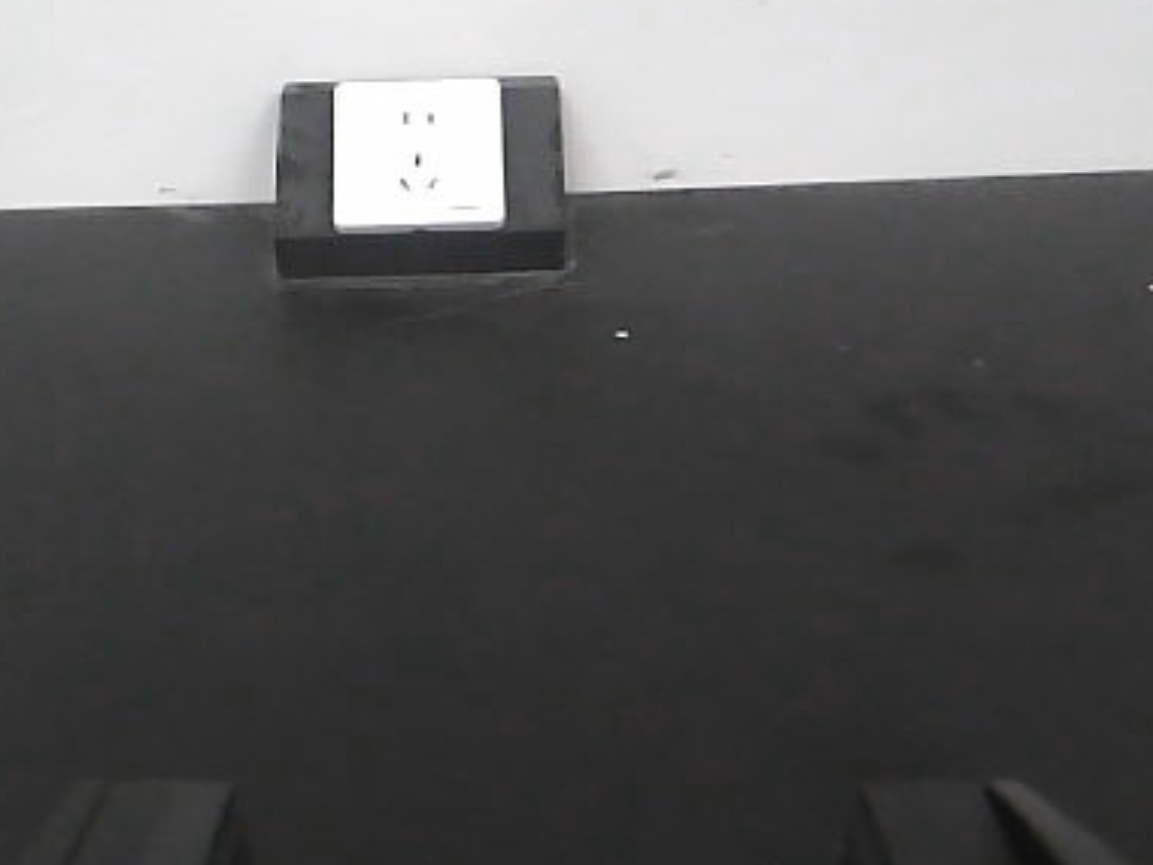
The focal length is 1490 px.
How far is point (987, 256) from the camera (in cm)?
75.5
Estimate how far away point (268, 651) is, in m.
0.539
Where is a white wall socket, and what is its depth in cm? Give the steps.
Pixel: (414, 144)
Endpoints: (334, 157), (500, 153)
Size in the image = √((500 - 334)² + (157 - 153)²) = 166 px
True size ≈ 8.4 cm
Depth = focal length · true size / size in the image = 1490 · 8.4 / 166 = 75.4 cm
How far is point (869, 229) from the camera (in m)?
0.781
